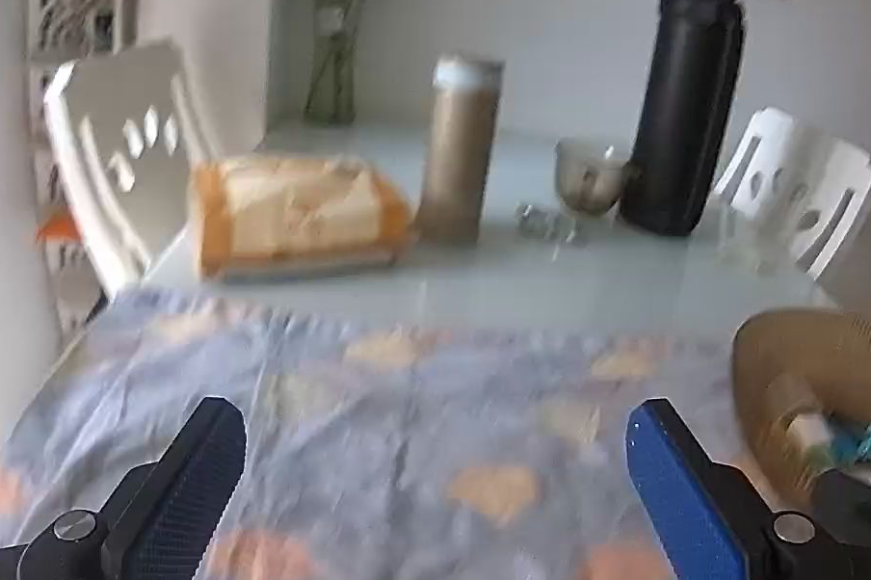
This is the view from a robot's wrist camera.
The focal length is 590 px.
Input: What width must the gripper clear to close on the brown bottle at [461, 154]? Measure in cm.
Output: 6.5
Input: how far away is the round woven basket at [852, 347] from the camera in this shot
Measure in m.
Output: 0.402
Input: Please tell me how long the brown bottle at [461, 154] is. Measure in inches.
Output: 7.8
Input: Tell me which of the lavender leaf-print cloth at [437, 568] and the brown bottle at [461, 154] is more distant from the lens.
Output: brown bottle
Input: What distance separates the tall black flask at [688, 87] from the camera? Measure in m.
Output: 0.649
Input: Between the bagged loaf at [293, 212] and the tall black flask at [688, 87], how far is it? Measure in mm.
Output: 483
